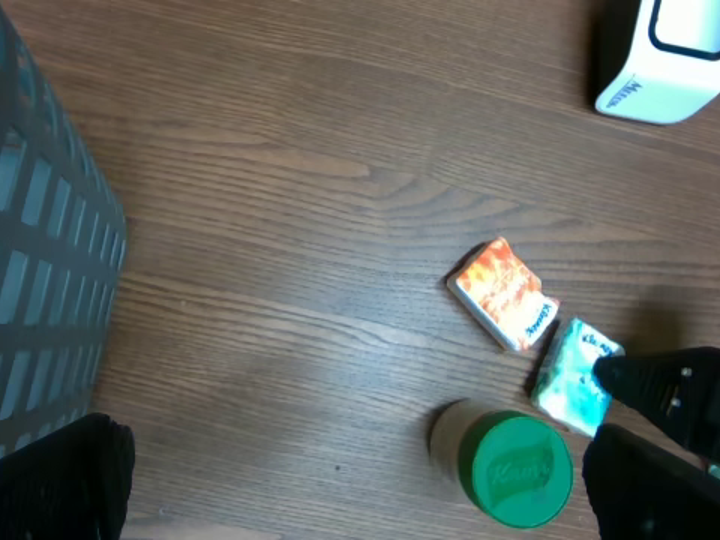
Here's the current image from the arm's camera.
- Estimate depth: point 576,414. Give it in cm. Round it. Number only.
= 36
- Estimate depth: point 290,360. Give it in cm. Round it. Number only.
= 36
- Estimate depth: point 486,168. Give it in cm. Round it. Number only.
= 41
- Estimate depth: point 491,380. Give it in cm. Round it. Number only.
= 38
